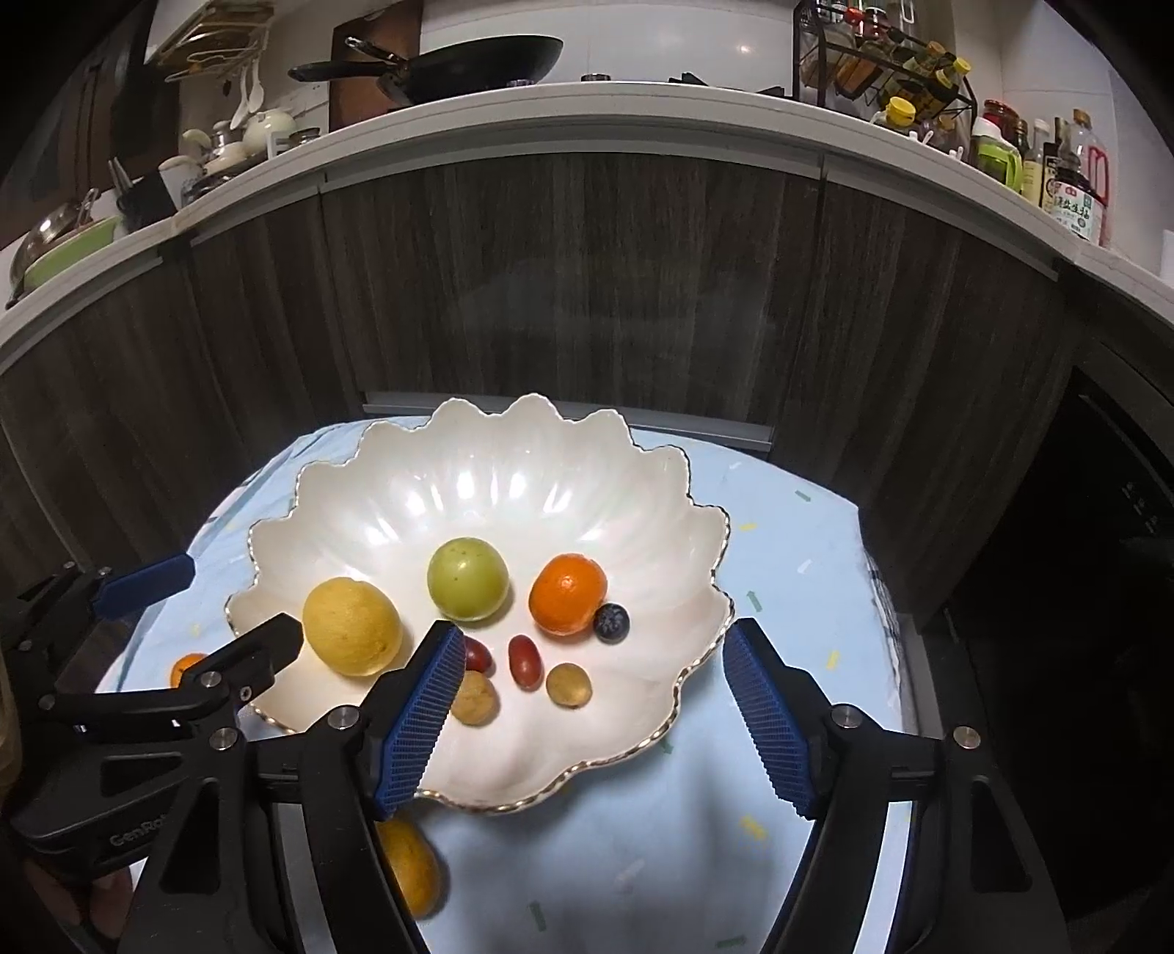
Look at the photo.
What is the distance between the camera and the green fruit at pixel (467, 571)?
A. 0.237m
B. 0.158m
A

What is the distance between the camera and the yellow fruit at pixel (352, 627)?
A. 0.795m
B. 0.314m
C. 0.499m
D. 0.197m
D

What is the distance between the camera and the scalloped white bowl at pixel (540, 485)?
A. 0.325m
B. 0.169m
A

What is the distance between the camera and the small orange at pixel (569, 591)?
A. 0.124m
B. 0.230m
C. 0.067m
B

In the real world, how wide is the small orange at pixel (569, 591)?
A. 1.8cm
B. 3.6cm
B

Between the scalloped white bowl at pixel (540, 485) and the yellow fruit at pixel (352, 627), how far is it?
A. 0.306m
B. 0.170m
B

